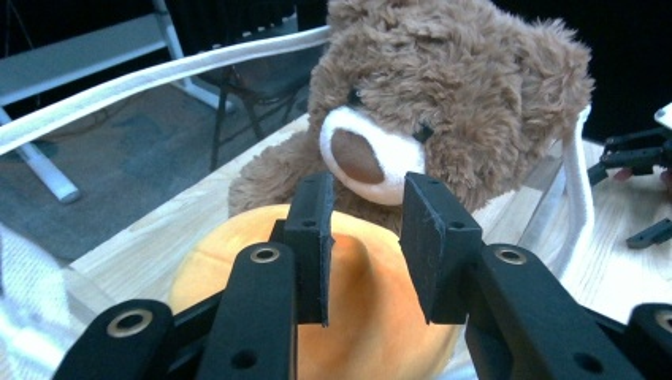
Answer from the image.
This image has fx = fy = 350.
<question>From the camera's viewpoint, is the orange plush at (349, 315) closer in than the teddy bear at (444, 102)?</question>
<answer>Yes</answer>
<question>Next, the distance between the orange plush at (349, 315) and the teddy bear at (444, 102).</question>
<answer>Somewhere around 4.3 inches.</answer>
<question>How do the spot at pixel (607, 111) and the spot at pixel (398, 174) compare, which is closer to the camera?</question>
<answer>The spot at pixel (398, 174) is in front.</answer>
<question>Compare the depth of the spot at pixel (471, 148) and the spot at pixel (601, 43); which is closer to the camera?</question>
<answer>The spot at pixel (471, 148), it seems.</answer>
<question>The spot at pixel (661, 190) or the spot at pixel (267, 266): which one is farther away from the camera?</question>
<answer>The spot at pixel (661, 190) is deeper.</answer>
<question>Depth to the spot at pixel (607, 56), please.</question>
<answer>Approximately 41.0 inches.</answer>
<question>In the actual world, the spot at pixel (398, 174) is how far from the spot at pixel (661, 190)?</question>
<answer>Approximately 16.9 inches.</answer>
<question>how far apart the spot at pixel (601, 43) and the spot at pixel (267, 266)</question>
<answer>That's roughly 53.0 inches.</answer>
